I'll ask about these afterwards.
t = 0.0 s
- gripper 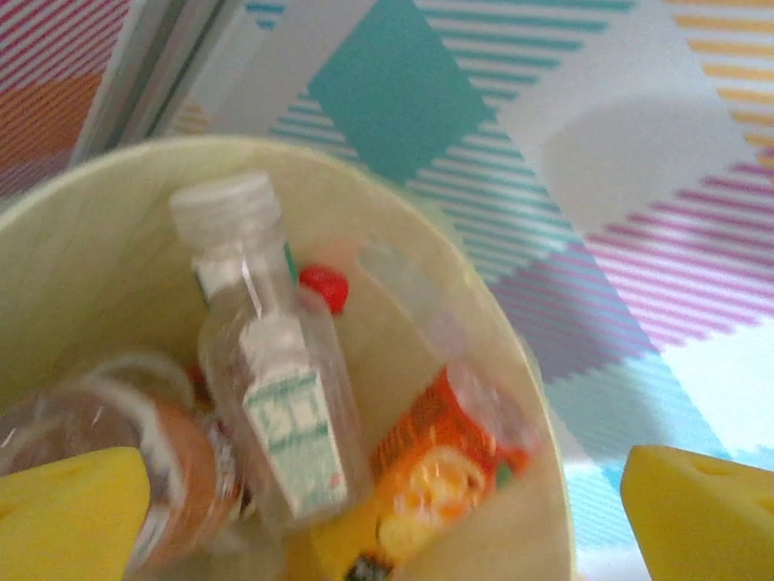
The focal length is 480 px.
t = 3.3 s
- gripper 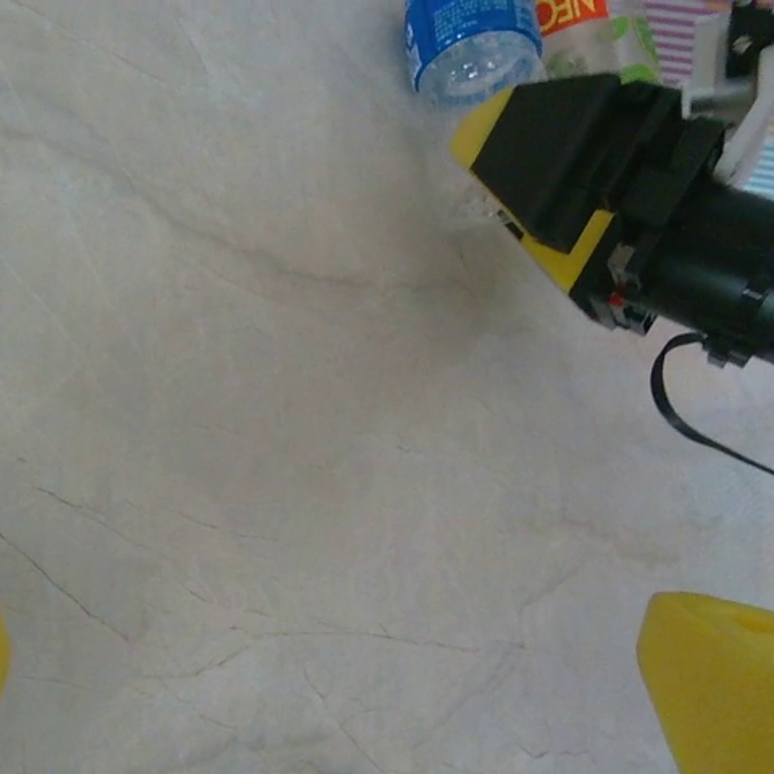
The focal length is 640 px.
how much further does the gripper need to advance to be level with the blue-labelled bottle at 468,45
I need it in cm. 27.1 centimeters.
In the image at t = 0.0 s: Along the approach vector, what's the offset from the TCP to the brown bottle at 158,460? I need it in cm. 4.6 centimeters.
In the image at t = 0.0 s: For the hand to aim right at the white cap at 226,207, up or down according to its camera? Up.
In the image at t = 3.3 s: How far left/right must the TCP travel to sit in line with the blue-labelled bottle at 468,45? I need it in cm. Right: 7.2 centimeters.
